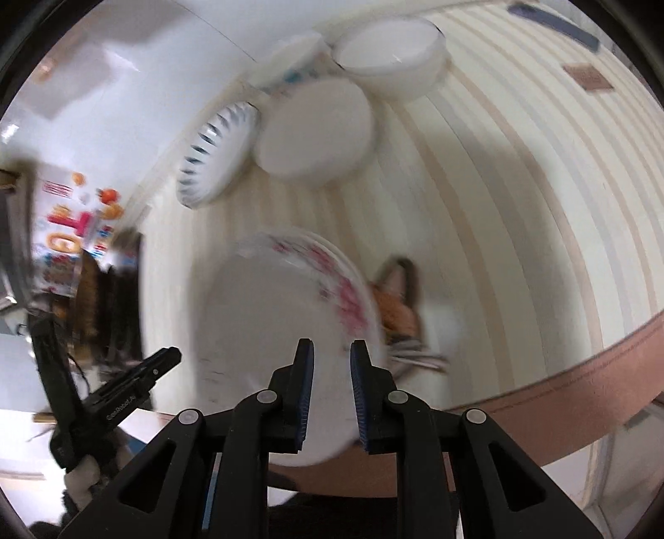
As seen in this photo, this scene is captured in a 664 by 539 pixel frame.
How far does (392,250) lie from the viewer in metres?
0.205

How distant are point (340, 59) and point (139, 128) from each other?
1.241ft

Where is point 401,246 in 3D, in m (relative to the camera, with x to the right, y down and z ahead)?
(0.055, -0.019, 0.202)

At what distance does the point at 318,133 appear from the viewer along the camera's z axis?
0.650 feet

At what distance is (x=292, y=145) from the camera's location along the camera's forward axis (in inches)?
8.20

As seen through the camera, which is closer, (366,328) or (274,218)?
(366,328)

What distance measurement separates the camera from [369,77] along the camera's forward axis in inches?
7.26

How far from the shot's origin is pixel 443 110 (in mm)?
200

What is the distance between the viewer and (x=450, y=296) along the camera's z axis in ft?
0.581

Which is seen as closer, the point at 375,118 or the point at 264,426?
the point at 264,426

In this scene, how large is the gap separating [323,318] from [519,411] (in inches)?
6.92

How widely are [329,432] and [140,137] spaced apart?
542mm

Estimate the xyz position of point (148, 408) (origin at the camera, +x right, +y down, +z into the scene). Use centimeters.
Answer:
(-38.6, 28.5, 38.3)

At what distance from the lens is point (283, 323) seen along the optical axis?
228 millimetres

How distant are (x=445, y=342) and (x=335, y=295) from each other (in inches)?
3.56

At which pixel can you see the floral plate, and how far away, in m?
(282,353), 0.225 m

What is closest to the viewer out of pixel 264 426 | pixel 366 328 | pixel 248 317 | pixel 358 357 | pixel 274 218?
pixel 264 426

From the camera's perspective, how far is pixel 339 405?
0.180m
